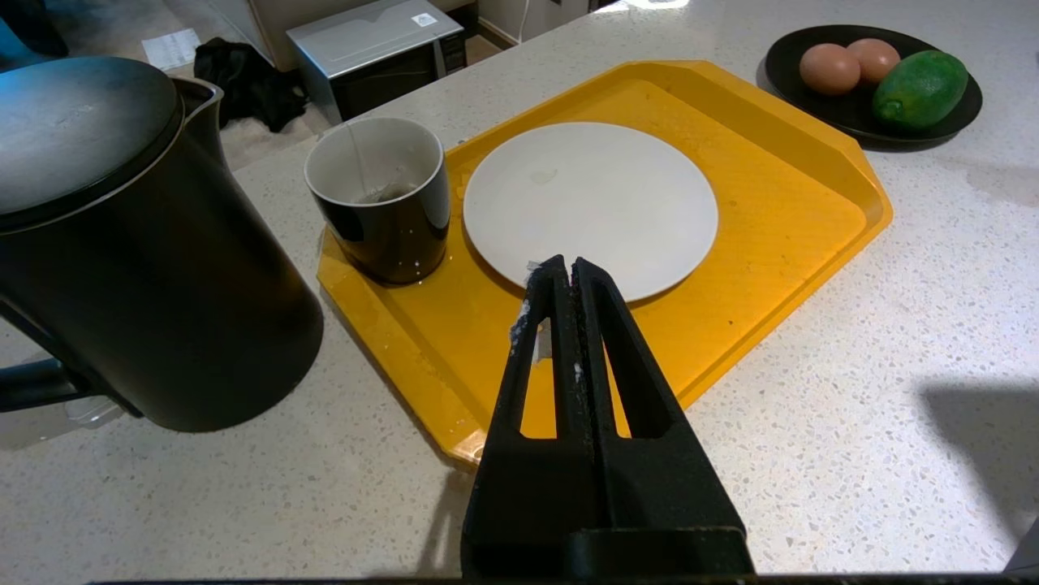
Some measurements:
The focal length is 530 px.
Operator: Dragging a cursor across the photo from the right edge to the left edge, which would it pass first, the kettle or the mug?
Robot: The mug
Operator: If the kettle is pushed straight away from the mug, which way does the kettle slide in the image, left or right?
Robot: Left
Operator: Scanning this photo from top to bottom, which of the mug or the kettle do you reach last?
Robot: The kettle
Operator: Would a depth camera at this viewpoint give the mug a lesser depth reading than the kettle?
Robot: No
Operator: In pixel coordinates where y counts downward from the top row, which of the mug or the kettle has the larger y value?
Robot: The kettle
